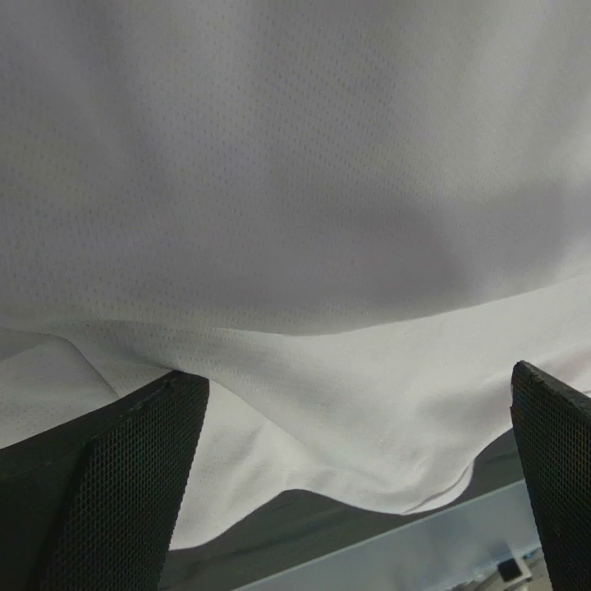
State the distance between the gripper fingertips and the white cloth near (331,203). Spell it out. Five centimetres.
